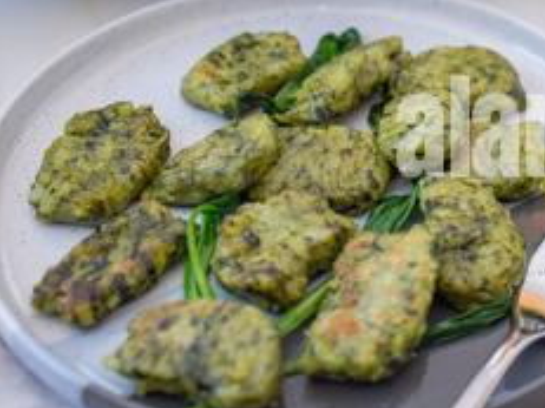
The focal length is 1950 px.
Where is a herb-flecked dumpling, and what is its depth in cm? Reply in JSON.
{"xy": [112, 265], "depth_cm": 75.6}
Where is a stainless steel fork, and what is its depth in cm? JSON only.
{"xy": [536, 319], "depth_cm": 75.9}
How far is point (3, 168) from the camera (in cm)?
80.5
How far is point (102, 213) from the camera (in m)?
0.789
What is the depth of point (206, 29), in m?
0.884
